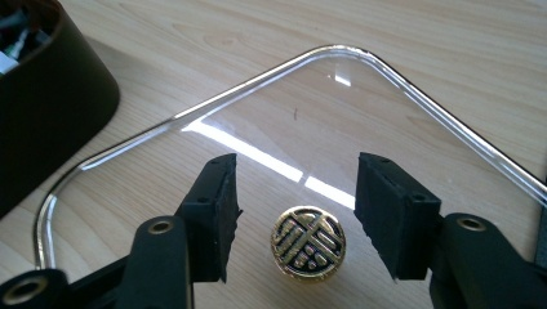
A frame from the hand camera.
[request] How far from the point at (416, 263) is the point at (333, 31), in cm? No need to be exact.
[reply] Looks like 21 cm.
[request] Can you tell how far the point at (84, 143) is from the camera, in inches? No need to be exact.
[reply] Its depth is about 8 in.
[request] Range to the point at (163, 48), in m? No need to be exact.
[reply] It's 0.24 m away.
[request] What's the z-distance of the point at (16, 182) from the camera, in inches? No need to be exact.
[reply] It's 7 in away.
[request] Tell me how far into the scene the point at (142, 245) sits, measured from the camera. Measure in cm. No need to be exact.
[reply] Maybe 6 cm.
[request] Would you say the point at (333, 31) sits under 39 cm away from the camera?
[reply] Yes
